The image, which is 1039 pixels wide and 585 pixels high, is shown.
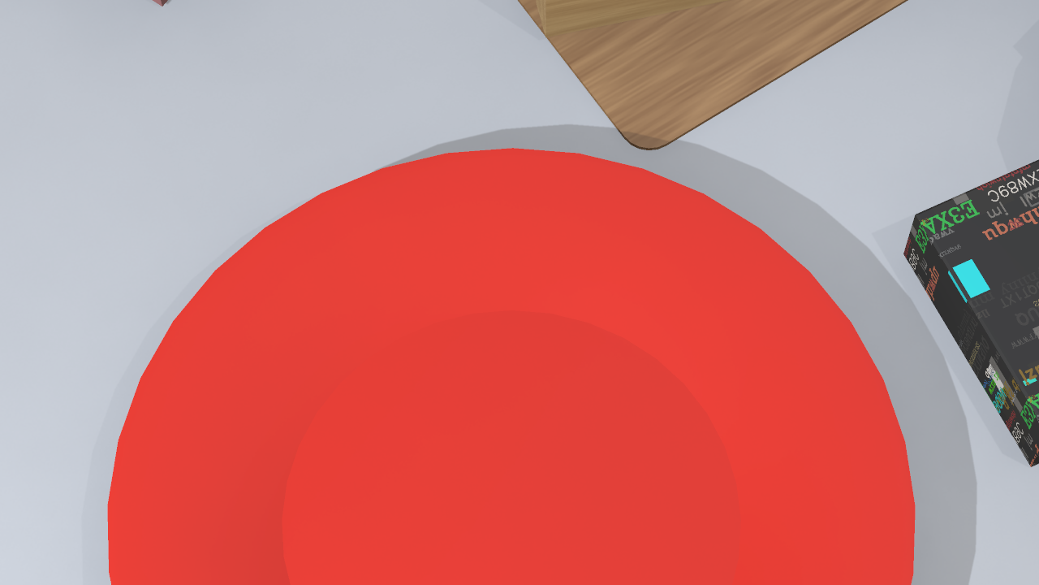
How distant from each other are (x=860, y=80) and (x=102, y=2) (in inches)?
10.19

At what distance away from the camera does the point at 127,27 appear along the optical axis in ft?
2.972

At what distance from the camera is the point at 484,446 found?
83.7cm

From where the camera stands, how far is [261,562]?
81.9 cm

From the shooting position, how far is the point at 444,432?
839 mm

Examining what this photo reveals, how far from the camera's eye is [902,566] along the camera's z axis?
0.808 metres

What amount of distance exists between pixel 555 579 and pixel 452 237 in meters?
0.118

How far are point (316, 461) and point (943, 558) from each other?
0.198m

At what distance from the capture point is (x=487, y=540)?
824 mm

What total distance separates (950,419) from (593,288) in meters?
0.121

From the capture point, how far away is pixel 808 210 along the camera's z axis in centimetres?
87.6

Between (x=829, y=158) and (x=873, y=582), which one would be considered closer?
(x=873, y=582)

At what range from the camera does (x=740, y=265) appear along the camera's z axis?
85.2 centimetres

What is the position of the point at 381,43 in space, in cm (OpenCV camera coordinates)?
(-4.7, -8.4, 90.3)

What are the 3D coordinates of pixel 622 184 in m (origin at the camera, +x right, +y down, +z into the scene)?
(0.033, -0.035, 0.863)

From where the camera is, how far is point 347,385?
846mm

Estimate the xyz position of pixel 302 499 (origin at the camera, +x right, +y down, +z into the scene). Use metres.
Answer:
(-0.068, 0.064, 0.830)

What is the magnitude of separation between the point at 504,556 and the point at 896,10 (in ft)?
0.778

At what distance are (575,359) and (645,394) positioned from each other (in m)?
0.025

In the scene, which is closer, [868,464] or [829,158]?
[868,464]
